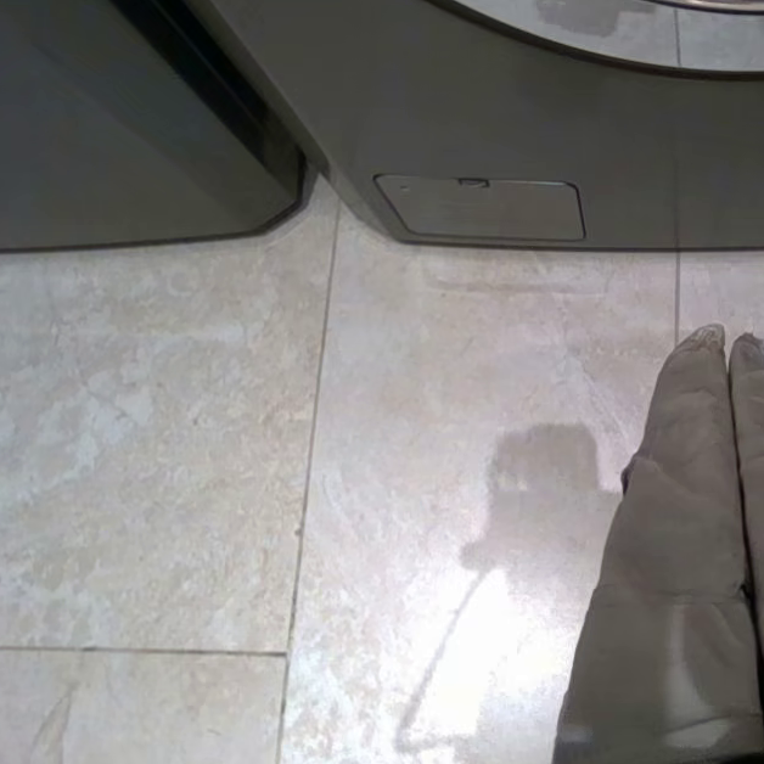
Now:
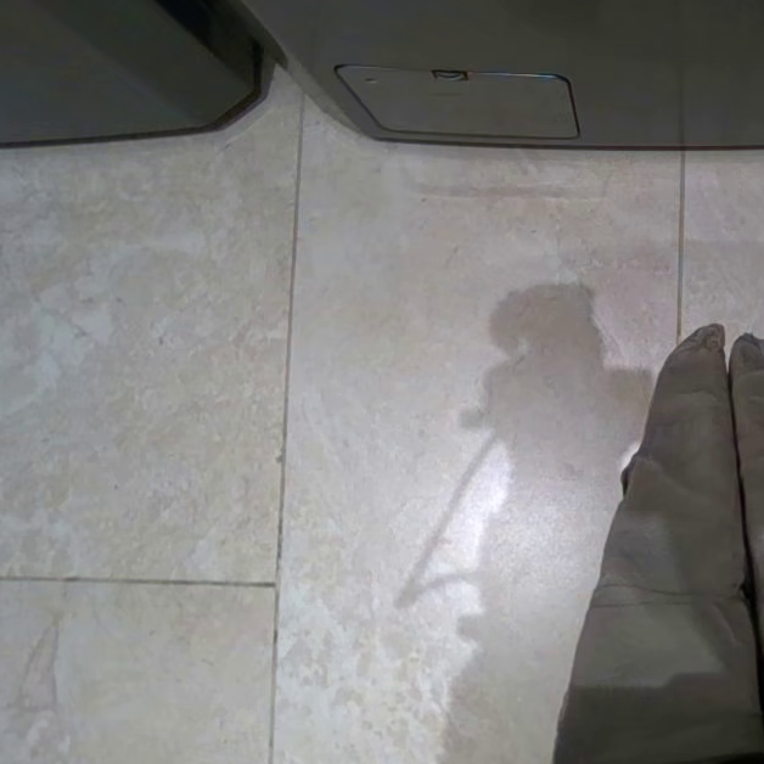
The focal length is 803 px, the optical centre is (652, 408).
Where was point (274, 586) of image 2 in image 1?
[285, 656]
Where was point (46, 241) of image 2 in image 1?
[98, 331]
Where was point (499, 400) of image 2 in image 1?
[507, 477]
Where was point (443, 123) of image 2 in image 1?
[464, 227]
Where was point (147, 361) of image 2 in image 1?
[181, 440]
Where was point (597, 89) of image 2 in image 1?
[602, 195]
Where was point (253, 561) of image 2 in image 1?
[267, 631]
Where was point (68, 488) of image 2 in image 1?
[95, 560]
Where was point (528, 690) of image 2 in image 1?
[529, 760]
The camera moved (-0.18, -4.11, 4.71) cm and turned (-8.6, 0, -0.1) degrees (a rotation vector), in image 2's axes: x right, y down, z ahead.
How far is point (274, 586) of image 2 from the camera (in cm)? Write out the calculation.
Same point in image 1: (285, 656)
Lens distortion: small
With the camera's turn undone = (285, 656) rotated by (8.6, 0, 0.1) degrees = (297, 528)
Shift in y = 528 - 586 = -58 px
Pixels from centre = 528 - 408 = 120 px
Depth = (focal length · move down - pixels from centre · move ahead) / shift = (803 · (-4.11) - 120 · 4.71) / (-58) = (-3300.33 - 565.2) / (-58) = -3865.53 / (-58) = 66.6 cm
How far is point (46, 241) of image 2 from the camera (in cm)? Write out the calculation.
Same point in image 1: (98, 331)
Lens distortion: small
With the camera's turn undone = (98, 331) rotated by (8.6, 0, 0.1) degrees = (84, 206)
Shift in x = 84 - 46 = 38 px
Pixels from centre = 84 - 652 = -568 px
Depth = (focal length · move right - pixels from centre · move ahead) / shift = (803 · (-0.18) - (-568) · 4.71) / 38 = (-144.54 - (-2675.28)) / 38 = 2530.74 / 38 = 66.6 cm
